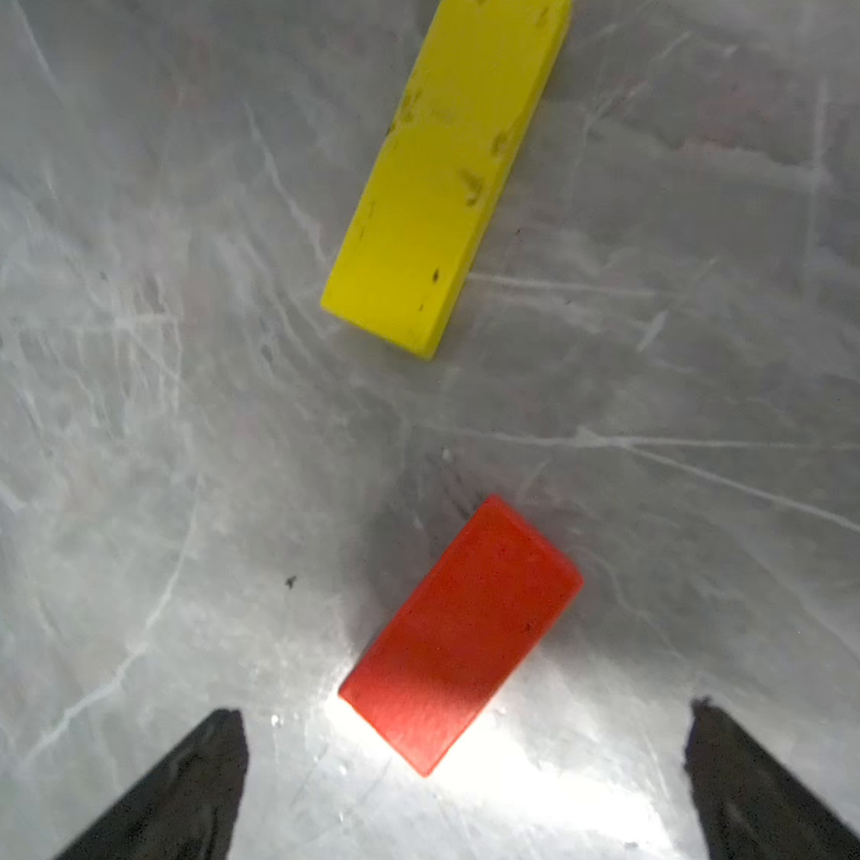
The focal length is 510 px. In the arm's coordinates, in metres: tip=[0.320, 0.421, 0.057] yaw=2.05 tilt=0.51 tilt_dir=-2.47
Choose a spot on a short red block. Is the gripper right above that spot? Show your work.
Short red block: pixel (461, 634)
Where the gripper would land: (458, 684)
Gap right in the picture ≈ 0.000 m
Gap up in the picture ≈ 0.011 m
Picture right, in the arm's axes = (cos(yaw), sin(yaw)) = (cos(2.05), sin(2.05)) = (-0.461, 0.887)
Picture up, in the arm's axes = (-sin(yaw), cos(yaw)) = (-0.887, -0.461)
Move = gap right · picture right + gap up · picture up = 0.000 · (-0.461, 0.887) + 0.011 · (-0.887, -0.461) = (-0.010, -0.005) m
Target = tip + move = (0.320, 0.421) + (-0.010, -0.005) = (0.310, 0.416) m
Length of the move = √((-0.010)² + (-0.005)²) = 0.011 m
Lined up (within 0.02 m)? 0.011 < 0.02, so yes
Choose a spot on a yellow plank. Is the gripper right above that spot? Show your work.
Yellow plank: pixel (445, 169)
Where the gripper would land: (458, 684)
Gap right in the picture ≈ -0.004 m
Gap up in the picture ≈ 0.114 m
Picture right, in the arm's axes = (cos(yaw), sin(yaw)) = (cos(2.05), sin(2.05)) = (-0.461, 0.887)
Picture up, in the arm's axes = (-sin(yaw), cos(yaw)) = (-0.887, -0.461)
Move = gap right · picture right + gap up · picture up = -0.004 · (-0.461, 0.887) + 0.114 · (-0.887, -0.461) = (-0.099, -0.056) m
Target = tip + move = (0.320, 0.421) + (-0.099, -0.056) = (0.221, 0.365) m
Length of the move = √((-0.099)² + (-0.056)²) = 0.114 m
Lined up (within 0.02 m)? 0.114 ≥ 0.02, so no
